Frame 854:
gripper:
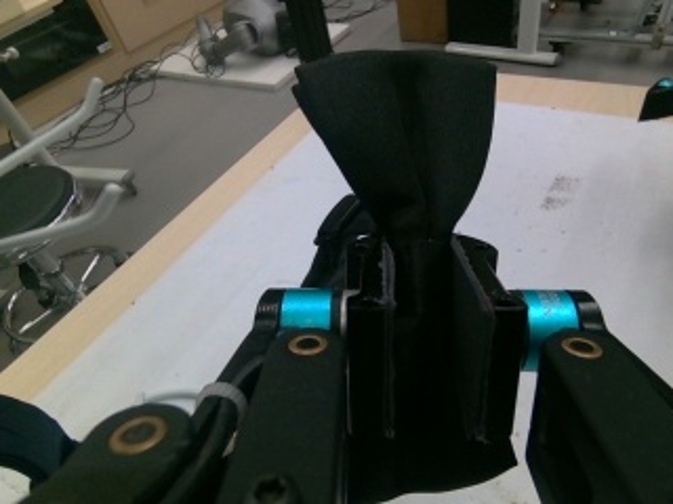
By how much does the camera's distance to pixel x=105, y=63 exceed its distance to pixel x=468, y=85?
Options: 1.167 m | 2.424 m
2.424 m
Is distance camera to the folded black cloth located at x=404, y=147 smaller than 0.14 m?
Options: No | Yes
Yes
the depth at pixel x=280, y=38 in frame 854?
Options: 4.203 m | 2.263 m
2.263 m
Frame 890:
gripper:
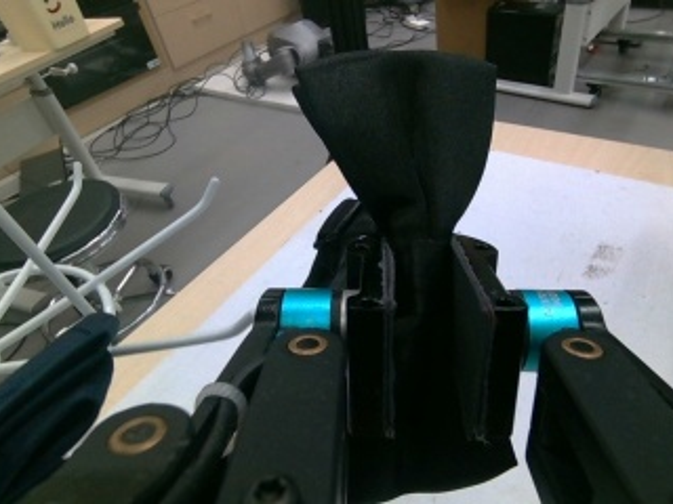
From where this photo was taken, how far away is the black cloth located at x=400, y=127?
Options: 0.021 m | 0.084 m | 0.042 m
0.084 m
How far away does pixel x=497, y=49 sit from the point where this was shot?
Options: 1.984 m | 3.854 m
1.984 m
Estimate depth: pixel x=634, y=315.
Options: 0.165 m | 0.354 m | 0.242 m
0.354 m
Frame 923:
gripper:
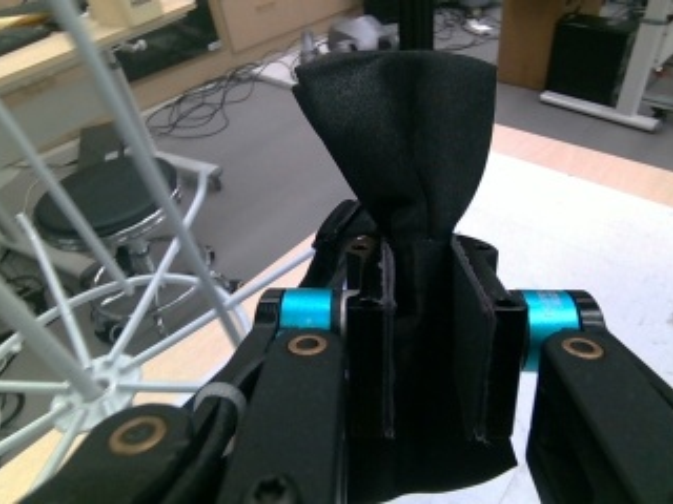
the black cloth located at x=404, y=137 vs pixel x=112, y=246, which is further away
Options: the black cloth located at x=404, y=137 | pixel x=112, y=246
pixel x=112, y=246
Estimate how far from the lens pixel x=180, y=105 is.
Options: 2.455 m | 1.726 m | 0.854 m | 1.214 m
2.455 m
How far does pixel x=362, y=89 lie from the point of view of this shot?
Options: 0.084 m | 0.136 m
0.084 m
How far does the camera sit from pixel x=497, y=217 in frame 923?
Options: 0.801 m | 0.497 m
0.497 m
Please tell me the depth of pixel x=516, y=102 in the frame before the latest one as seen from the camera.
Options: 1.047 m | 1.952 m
1.952 m
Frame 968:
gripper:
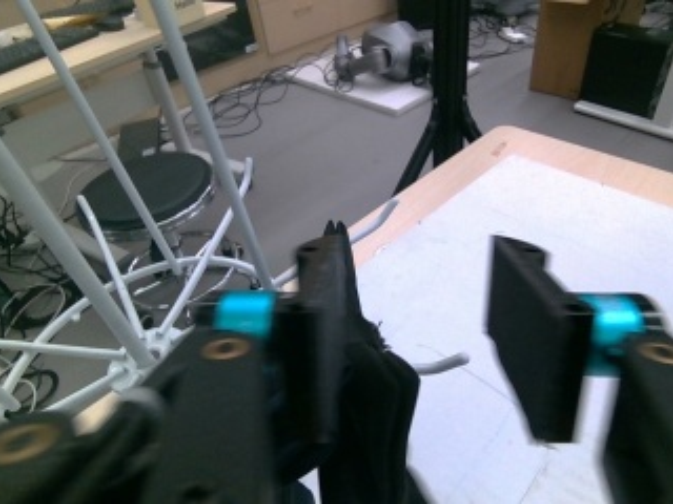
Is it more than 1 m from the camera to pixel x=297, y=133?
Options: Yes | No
Yes
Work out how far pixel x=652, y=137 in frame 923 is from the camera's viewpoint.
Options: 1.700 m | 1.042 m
1.700 m
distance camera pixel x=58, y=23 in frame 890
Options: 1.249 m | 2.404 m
1.249 m
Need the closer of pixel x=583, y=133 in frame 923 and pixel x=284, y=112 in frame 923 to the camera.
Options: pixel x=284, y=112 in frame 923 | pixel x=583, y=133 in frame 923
pixel x=583, y=133 in frame 923
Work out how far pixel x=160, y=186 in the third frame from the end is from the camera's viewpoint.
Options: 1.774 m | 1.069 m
1.774 m
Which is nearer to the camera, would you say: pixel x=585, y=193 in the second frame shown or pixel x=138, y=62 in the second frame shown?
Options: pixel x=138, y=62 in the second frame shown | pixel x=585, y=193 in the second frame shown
pixel x=585, y=193 in the second frame shown
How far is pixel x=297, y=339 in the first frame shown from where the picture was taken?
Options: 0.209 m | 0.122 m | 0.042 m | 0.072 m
0.072 m
